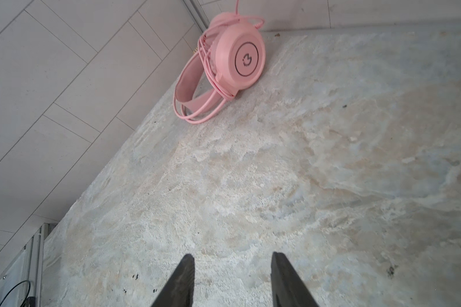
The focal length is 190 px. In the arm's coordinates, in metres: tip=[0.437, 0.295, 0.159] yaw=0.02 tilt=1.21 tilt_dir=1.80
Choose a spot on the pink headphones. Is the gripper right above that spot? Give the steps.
Pink headphones: pixel (230, 52)
Where the gripper would land: (298, 293)
Offset right in the picture ~ -0.021 m
Offset up in the picture ~ 0.295 m
Picture right, in the arm's axes = (cos(yaw), sin(yaw)) = (cos(0.02), sin(0.02)) = (1.000, 0.020)
Picture up, in the arm's axes = (-sin(yaw), cos(yaw)) = (-0.020, 1.000)
Move = offset right * picture right + offset up * picture up = -0.021 * (1.000, 0.020) + 0.295 * (-0.020, 1.000) = (-0.027, 0.295) m
Goal = tip + move = (0.437, 0.295) + (-0.027, 0.295) = (0.410, 0.590) m
Length of the move = sqrt((-0.027)**2 + 0.295**2) = 0.296 m
Lined up (within 0.02 m)? 0.296 >= 0.02, so no
